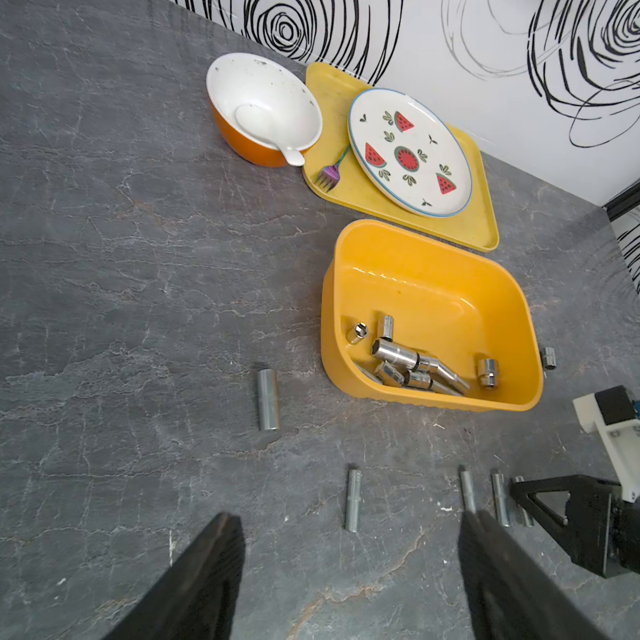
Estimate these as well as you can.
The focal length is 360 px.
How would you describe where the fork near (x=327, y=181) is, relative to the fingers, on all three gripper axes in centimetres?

Left: 2.7 centimeters / up: 3.8 centimeters / forward: 39.2 centimeters.

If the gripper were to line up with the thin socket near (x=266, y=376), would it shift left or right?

Left.

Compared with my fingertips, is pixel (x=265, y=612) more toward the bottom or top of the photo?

Bottom.

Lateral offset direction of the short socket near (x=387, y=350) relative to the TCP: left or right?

Right.

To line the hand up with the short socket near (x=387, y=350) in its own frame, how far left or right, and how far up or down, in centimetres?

Right: 3.8 centimeters / down: 9.6 centimeters.

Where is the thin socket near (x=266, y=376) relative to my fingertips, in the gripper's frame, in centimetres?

Left: 7.1 centimeters / down: 8.7 centimeters / forward: 19.1 centimeters.

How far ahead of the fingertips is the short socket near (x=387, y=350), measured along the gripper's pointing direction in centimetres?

24.7 centimeters.

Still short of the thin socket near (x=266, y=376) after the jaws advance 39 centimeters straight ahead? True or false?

False.

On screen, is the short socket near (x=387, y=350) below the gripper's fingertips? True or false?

False.

